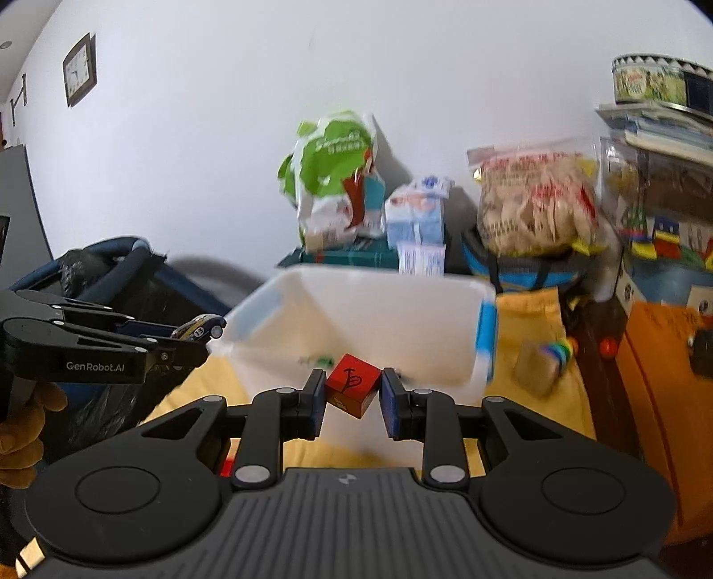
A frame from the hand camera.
What's the spatial distance between the spot at pixel [225, 256] and the red cube at pixel [353, 386]?
About 99.2 cm
What's the spatial distance between the car at pixel [201, 326] and the dark bag at pixel [112, 285]?
About 45.7 cm
What's the spatial distance between the spot at pixel [454, 168] and the spot at pixel [144, 59]?
About 102.1 cm
